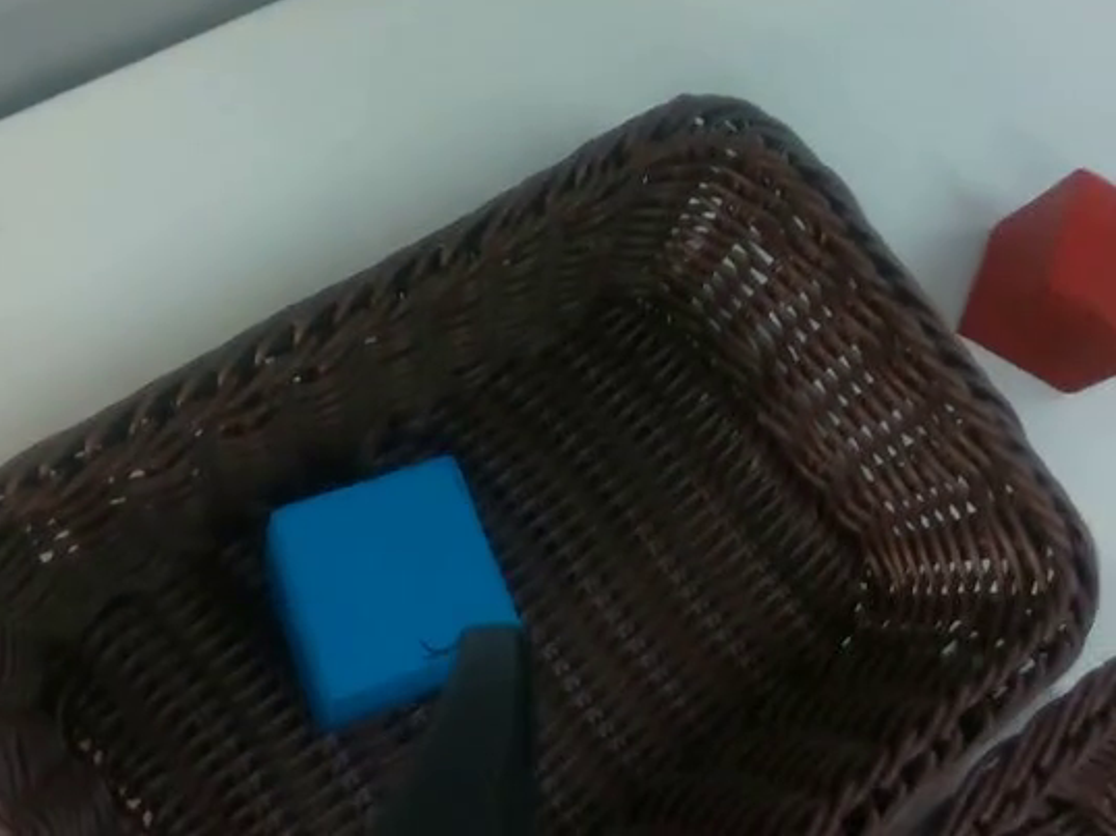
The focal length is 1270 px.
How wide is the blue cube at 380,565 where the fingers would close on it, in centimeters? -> Approximately 5.4 cm.
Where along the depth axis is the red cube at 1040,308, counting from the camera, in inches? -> Approximately 16.6 in.
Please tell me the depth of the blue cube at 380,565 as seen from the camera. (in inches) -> Approximately 12.3 in.
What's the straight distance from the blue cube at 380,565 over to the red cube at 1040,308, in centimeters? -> Approximately 24.7 cm.
